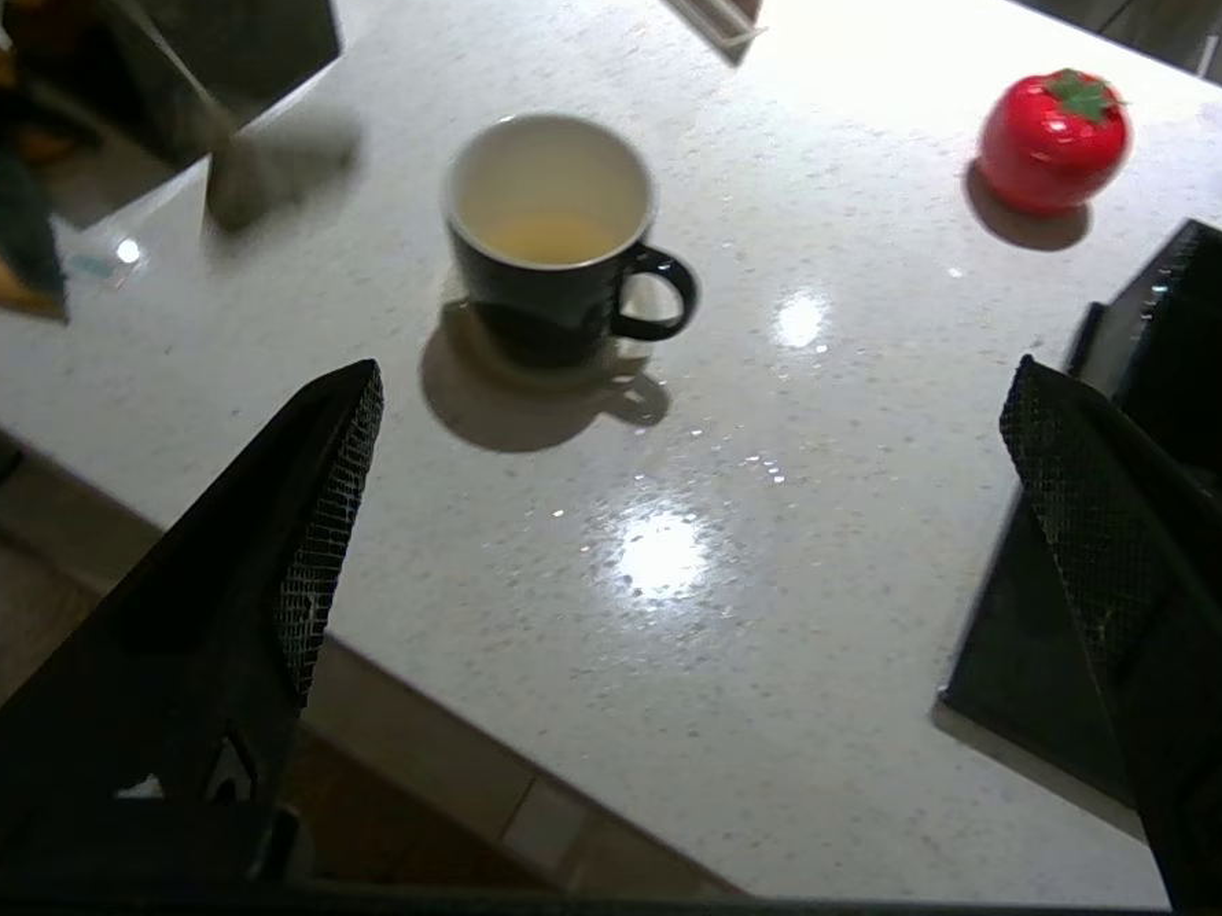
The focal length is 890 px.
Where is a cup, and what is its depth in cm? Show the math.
Location: (547, 199)
Edge pixels: (465, 282), (654, 198)
Size in pixels = sqrt((654 - 465)^2 + (282 - 198)^2) = 207 px
Actual size: about 9.1 cm
Distance = focal length * actual size / size in pixels = 890 * 9.1 / 207 = 39.1 cm
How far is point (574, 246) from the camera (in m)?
0.45
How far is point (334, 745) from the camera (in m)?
1.16
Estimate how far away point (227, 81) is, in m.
0.49
